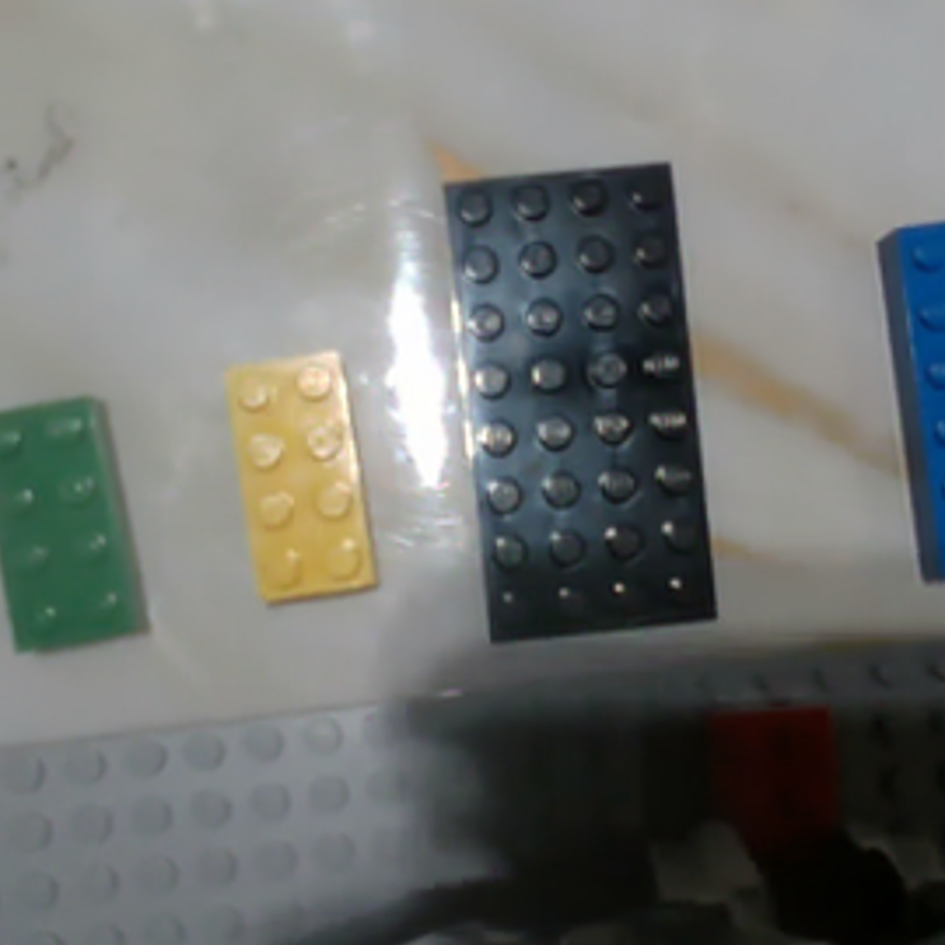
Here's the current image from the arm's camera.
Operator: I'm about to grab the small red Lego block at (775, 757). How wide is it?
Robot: 17 millimeters
